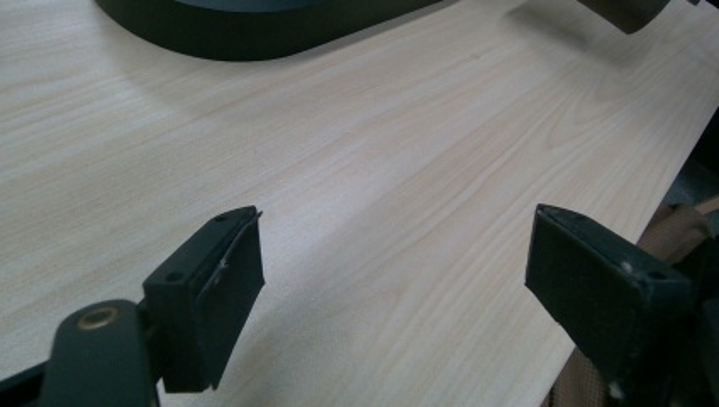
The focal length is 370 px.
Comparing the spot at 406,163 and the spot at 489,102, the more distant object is the spot at 489,102.
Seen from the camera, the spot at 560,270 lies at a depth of 8.4 centimetres.
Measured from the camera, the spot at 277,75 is 19.8 centimetres away.
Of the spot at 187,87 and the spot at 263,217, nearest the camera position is the spot at 263,217.
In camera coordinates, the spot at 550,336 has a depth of 16.0 centimetres.
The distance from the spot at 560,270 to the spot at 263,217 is 11.2 centimetres.
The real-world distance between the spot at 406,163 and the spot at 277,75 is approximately 8.5 centimetres.
